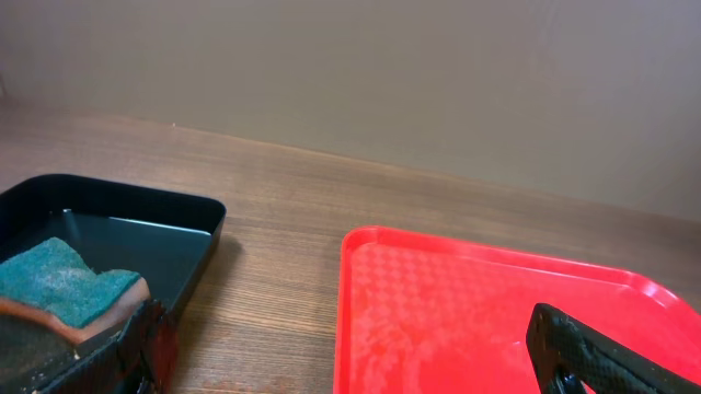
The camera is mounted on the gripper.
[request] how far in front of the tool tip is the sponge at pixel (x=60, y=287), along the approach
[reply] 4.8 inches
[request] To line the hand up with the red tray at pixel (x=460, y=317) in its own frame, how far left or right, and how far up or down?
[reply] 4.1 inches right / 7.1 inches down
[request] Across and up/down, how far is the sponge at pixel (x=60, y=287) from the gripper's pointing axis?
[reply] 7.9 inches left / 3.6 inches down
